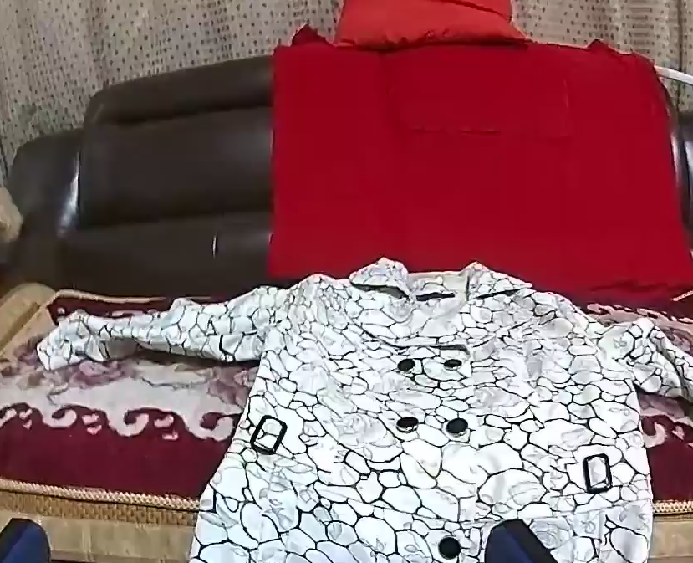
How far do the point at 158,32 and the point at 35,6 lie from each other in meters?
0.39

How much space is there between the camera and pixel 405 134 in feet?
3.34

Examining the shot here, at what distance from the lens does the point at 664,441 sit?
50.7cm

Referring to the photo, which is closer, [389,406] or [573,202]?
[389,406]

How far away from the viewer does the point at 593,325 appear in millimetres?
657

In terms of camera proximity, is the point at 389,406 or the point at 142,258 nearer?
the point at 389,406

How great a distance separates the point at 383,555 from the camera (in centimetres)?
46.1

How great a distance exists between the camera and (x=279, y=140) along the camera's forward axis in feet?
3.35

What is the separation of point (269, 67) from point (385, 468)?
0.91 metres

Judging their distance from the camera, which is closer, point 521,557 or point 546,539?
point 521,557

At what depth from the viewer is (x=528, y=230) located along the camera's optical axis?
959mm

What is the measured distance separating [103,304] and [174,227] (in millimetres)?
216

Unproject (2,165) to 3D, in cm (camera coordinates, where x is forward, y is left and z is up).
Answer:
(125.4, 99.4, 39.4)

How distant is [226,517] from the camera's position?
0.46 meters

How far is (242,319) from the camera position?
66.2cm

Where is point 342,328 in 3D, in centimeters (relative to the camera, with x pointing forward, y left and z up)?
(72.5, 0.6, -6.6)

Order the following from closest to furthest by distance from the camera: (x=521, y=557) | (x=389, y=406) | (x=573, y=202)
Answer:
(x=521, y=557)
(x=389, y=406)
(x=573, y=202)

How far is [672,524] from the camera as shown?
0.46 meters

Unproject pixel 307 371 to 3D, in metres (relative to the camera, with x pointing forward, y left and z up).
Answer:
(0.600, 0.046, -0.106)

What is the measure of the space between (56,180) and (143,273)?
0.40 meters

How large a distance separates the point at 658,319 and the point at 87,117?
1313mm

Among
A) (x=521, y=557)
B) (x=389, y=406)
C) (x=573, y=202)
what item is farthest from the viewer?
(x=573, y=202)

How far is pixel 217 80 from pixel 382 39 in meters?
0.38
